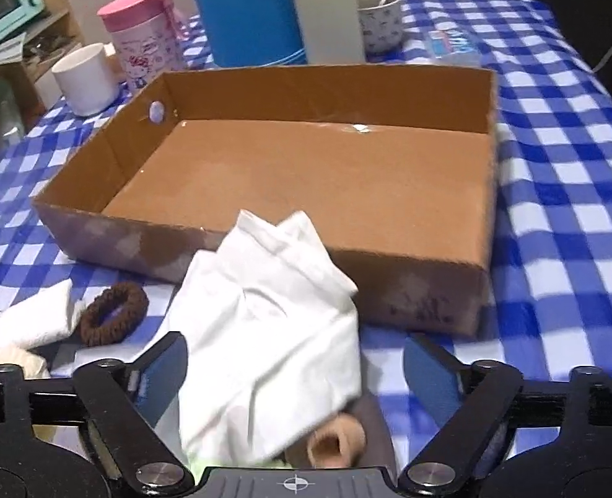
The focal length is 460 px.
1. Distance of the pink cup at x=141, y=43 from the lens?
[A] 88.1cm [B] 51.5cm [C] 150.8cm
[B] 51.5cm
2. Distance of pixel x=247, y=405 from the lens?
[A] 19.4cm [B] 40.5cm
[A] 19.4cm
3. Distance of pixel x=168, y=163 from the lens?
[A] 181.3cm [B] 89.6cm [C] 44.3cm
[C] 44.3cm
4. Distance of pixel x=266, y=229 from the lens?
[A] 23.8cm [B] 34.9cm
[A] 23.8cm
5. Distance of the crumpled white cloth at x=277, y=328 from the lens?
[A] 22.1cm [B] 11.3cm
[A] 22.1cm
6. Distance of the white mug at x=86, y=79 from the lens?
[A] 54.8cm [B] 11.5cm [C] 25.2cm
[A] 54.8cm
7. Say the depth of the folded white cloth at x=10, y=333.
[A] 52.2cm [B] 25.8cm
[B] 25.8cm
